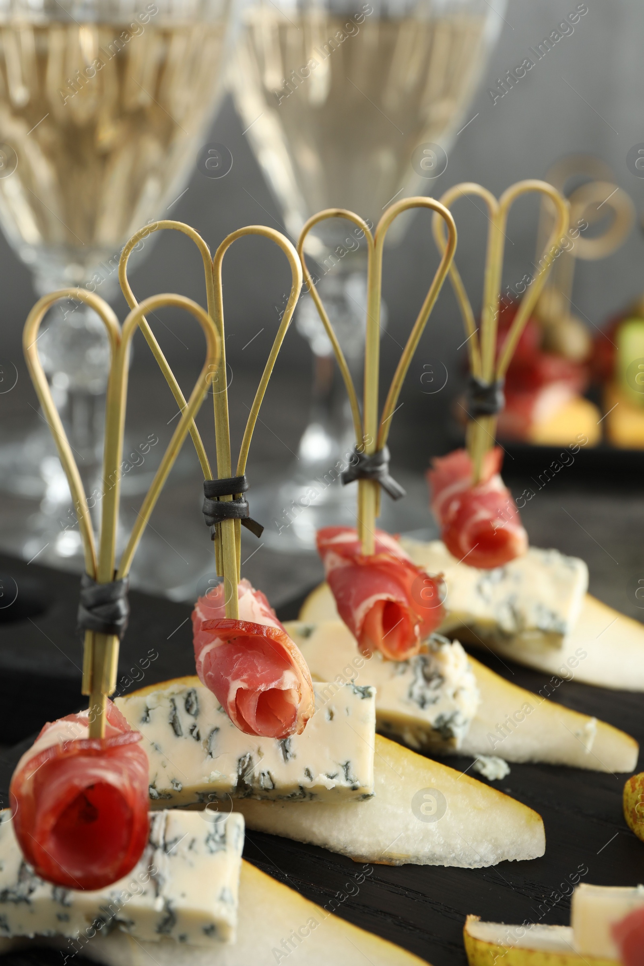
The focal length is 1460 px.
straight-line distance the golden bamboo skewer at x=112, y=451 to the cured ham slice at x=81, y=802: 2.1 inches
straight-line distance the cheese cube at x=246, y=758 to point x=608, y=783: 2.6 inches
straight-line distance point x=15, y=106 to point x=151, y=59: 1.4 inches
